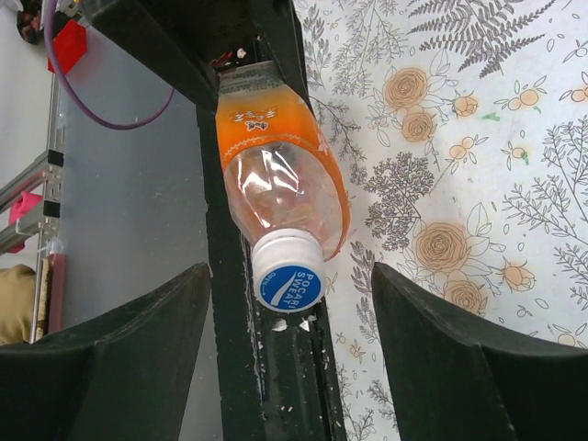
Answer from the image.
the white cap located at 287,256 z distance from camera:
14 centimetres
